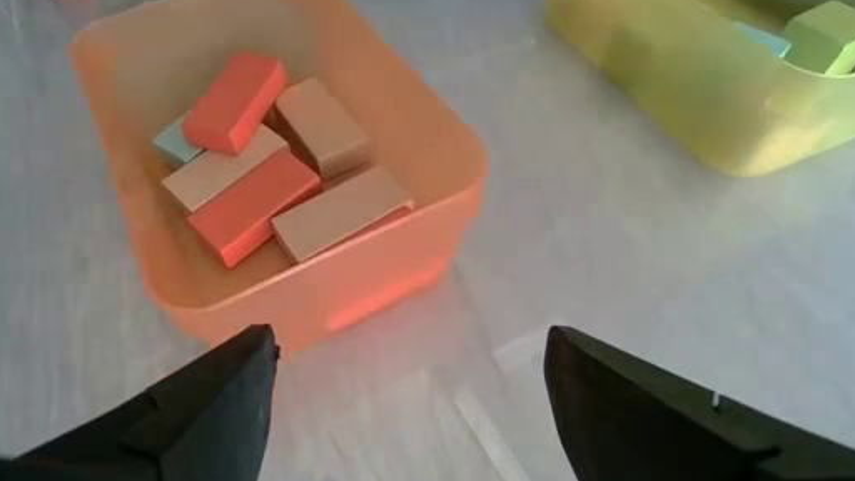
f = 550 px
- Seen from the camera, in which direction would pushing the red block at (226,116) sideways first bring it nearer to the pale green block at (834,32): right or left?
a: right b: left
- a
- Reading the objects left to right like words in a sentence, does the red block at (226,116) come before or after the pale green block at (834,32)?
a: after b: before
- b
